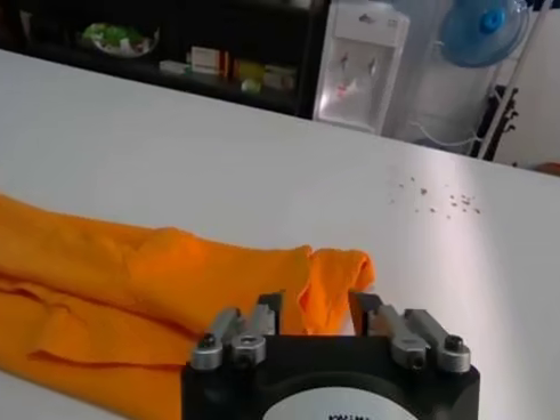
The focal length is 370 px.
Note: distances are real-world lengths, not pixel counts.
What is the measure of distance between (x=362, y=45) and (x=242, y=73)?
0.676 meters

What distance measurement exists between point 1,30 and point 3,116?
77.57 inches

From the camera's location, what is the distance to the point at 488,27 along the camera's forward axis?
3.758ft

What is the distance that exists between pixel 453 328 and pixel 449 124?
1.718 metres

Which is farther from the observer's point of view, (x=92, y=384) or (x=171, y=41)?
(x=171, y=41)

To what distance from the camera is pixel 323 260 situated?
324 millimetres

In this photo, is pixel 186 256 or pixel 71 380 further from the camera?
pixel 186 256

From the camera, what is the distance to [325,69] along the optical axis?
1.475 metres

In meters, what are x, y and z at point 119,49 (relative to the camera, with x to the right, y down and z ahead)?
(-0.743, -0.742, 1.764)

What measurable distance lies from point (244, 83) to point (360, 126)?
0.573m

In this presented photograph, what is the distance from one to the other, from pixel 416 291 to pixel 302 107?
1392mm

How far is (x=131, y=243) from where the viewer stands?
1.104 feet

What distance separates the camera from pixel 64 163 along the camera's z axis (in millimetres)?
447

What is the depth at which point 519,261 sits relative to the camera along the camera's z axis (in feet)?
1.258

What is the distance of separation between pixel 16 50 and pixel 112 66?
1.486ft

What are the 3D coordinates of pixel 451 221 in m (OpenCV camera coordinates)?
(0.204, 0.014, 0.433)

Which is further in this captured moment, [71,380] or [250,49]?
[250,49]

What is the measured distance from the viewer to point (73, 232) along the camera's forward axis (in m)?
0.338

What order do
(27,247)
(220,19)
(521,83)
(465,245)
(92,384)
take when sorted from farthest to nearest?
(220,19) > (521,83) > (465,245) > (27,247) > (92,384)

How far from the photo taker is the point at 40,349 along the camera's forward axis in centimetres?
25.0

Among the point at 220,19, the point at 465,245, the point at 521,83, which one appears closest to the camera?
the point at 465,245

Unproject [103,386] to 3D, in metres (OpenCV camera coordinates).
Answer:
(-0.110, 0.110, 0.237)

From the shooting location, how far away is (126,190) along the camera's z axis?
41.7 cm
